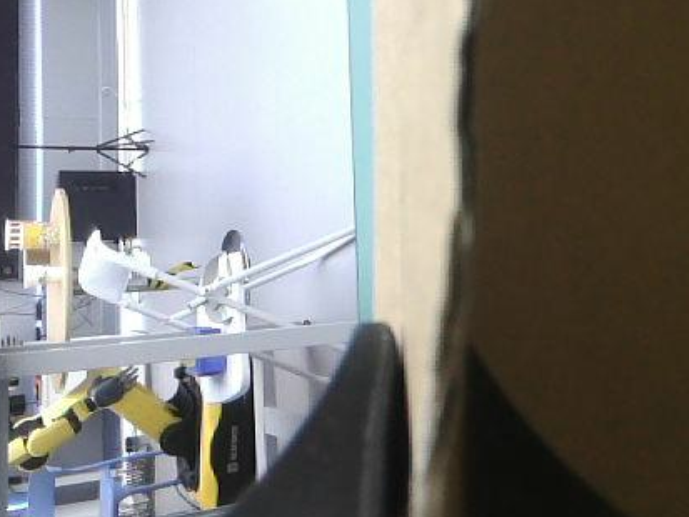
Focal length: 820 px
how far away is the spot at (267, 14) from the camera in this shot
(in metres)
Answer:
Approx. 2.59 metres
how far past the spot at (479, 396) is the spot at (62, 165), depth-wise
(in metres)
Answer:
Approx. 3.54 metres
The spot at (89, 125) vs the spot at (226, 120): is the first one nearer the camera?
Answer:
No
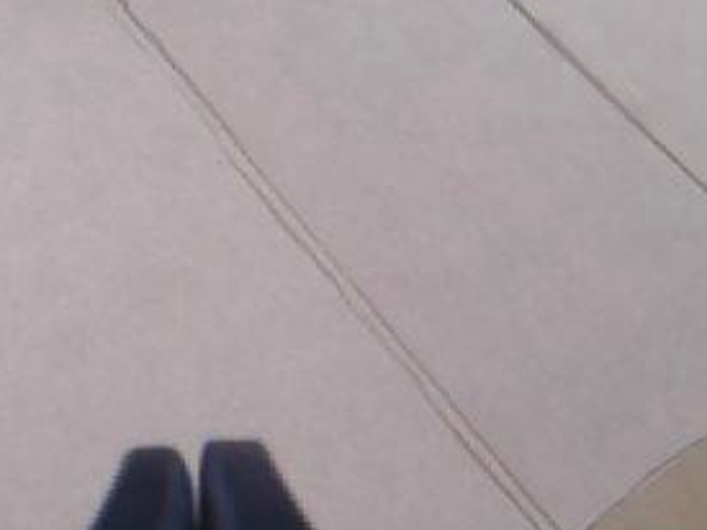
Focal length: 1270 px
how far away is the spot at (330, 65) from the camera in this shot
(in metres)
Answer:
Approx. 0.39 metres
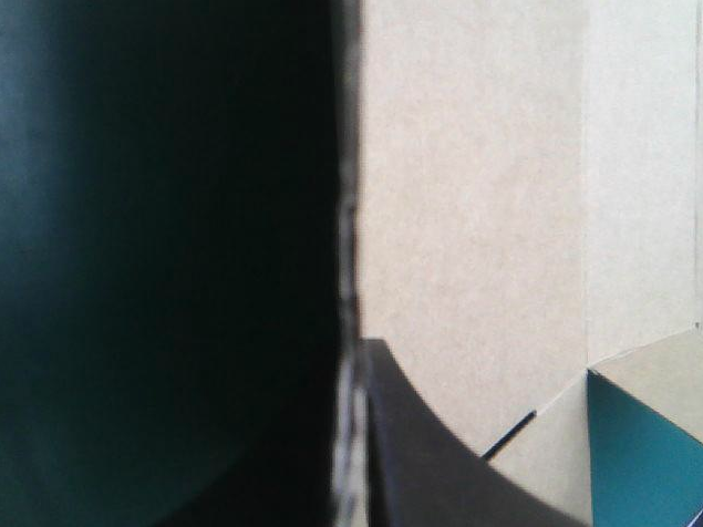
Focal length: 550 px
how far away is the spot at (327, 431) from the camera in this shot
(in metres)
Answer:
Approx. 0.08 metres
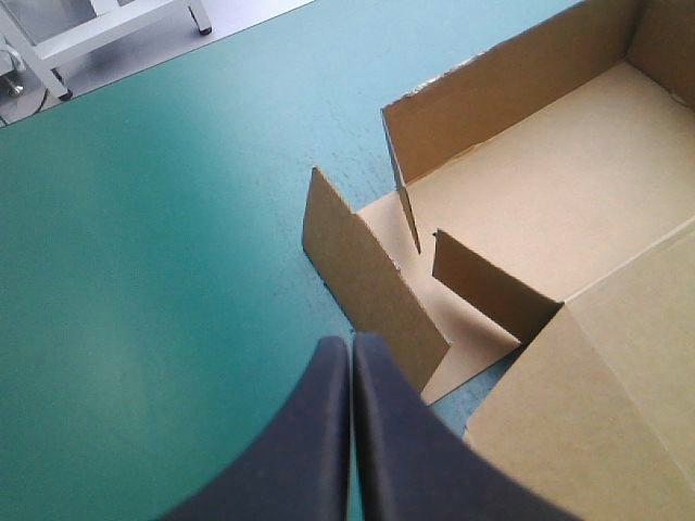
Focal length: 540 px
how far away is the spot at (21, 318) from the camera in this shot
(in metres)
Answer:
Approx. 0.49 metres
